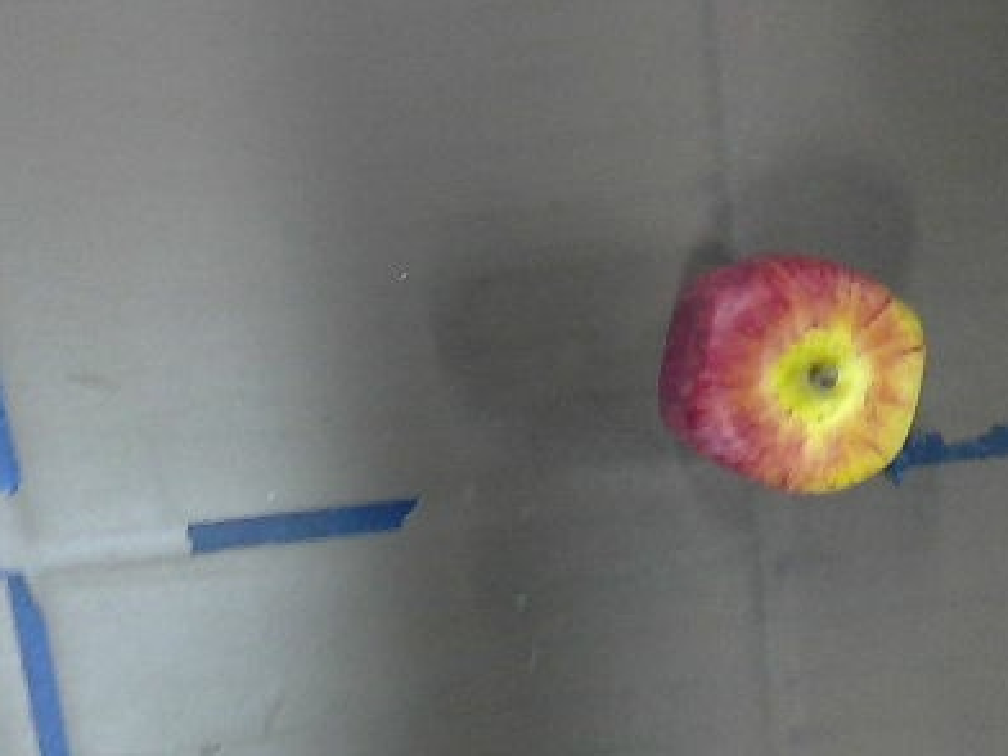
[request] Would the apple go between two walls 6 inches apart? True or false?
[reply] True.
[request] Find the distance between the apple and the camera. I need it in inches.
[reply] About 12.3 inches.
